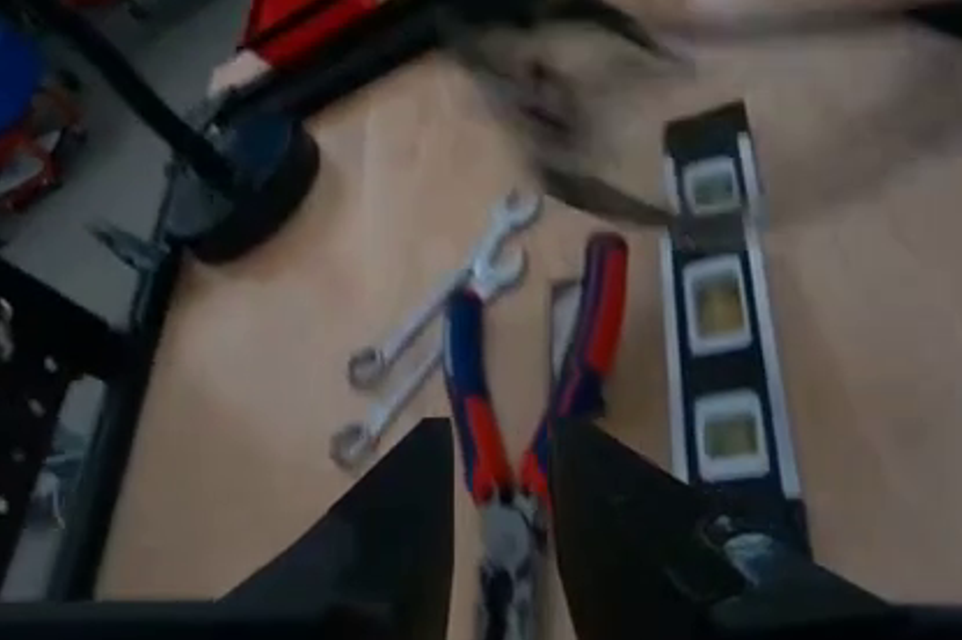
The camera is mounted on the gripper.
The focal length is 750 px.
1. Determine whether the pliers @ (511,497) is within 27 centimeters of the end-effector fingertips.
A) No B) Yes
B)
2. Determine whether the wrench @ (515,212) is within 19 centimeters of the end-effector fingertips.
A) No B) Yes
A)
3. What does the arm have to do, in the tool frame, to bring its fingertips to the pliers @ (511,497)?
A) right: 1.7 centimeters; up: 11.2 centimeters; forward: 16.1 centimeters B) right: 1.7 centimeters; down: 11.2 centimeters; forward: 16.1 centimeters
B)
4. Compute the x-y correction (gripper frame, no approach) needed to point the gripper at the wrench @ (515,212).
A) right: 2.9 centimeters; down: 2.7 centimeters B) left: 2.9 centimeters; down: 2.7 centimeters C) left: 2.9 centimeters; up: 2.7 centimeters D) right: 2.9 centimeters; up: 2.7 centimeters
A)
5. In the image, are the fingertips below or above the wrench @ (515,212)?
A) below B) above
A)
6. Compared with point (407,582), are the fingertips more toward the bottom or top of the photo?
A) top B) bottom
A)
